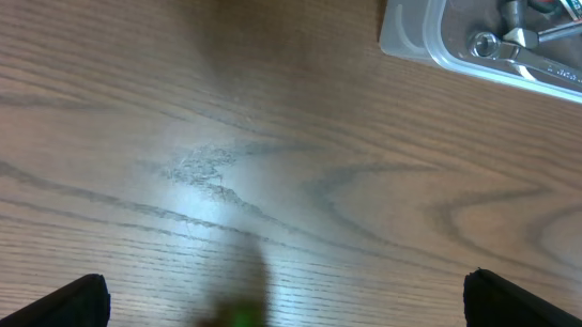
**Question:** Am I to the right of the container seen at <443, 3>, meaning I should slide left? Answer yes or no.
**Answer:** no

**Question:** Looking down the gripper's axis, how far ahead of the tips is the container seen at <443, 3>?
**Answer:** 10.6 cm

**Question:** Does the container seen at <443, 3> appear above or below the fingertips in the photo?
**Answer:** above

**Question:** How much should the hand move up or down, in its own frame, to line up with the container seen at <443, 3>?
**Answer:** up by 6.9 cm

